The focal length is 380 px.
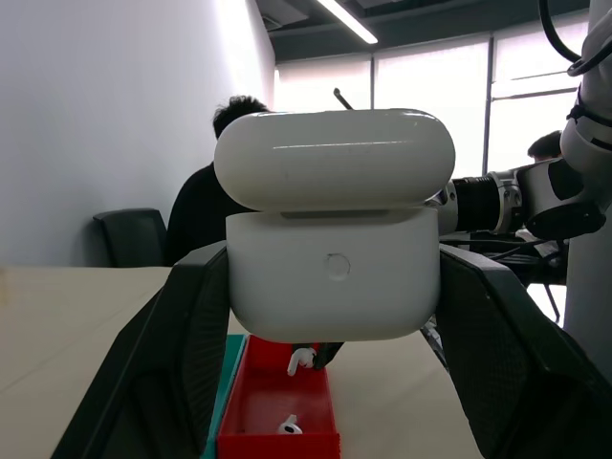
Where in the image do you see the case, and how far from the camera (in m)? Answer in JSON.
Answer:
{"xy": [334, 252], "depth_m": 0.086}

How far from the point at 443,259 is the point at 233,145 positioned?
55 mm

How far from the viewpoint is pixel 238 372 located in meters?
0.299

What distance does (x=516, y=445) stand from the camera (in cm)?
6.4

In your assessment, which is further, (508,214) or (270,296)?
(508,214)

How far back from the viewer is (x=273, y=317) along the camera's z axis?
88 millimetres

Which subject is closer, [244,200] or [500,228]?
[244,200]

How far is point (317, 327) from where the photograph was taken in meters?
0.088

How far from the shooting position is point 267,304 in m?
0.088

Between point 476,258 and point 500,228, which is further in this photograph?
point 500,228

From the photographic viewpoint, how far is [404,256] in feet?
0.280

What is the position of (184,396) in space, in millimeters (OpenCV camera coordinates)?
(-20, 28, 63)

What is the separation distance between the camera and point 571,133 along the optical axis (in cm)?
31.3

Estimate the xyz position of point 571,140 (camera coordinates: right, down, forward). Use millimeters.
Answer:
(225, -78, 314)

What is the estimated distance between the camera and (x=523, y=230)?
0.399 m

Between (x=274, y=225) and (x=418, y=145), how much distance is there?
0.117ft

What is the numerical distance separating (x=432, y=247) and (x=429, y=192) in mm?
14

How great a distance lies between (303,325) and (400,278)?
0.025m
